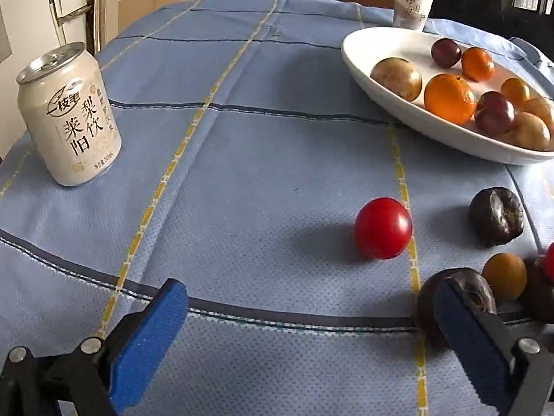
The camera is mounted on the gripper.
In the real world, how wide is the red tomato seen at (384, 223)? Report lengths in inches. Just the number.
1.2
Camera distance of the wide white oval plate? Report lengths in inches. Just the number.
11.8
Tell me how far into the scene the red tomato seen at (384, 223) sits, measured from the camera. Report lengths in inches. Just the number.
5.7
